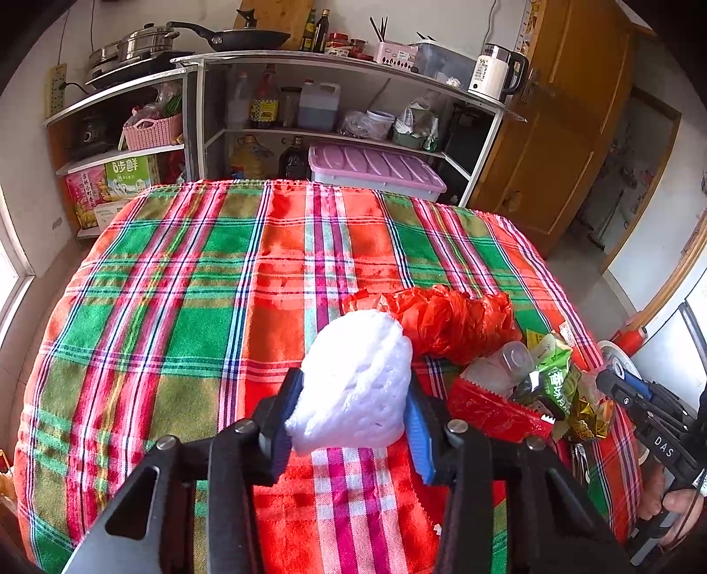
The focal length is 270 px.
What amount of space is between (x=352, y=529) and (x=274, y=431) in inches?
3.30

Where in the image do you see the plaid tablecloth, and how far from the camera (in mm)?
(176,287), 181 mm

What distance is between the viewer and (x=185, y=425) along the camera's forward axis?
0.119 metres

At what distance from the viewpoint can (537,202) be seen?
108.6 cm

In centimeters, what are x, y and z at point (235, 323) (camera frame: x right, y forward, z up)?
(-7.7, 17.2, -1.3)

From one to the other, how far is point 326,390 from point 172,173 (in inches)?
45.24

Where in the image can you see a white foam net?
[353,353]

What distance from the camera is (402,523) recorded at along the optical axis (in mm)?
108

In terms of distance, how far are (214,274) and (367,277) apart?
12.6cm

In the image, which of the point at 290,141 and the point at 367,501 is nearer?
the point at 367,501

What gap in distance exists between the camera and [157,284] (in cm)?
17.8

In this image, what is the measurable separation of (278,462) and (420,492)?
82 mm

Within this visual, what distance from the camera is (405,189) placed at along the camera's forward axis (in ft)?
3.029

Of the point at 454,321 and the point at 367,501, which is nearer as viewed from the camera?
the point at 367,501

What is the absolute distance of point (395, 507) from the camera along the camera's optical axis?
113 mm

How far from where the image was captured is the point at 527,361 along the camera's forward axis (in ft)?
0.468

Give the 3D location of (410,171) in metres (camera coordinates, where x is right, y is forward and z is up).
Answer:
(0.247, 0.984, 0.533)

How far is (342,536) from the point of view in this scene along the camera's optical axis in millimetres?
100

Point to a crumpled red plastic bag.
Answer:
(446, 322)
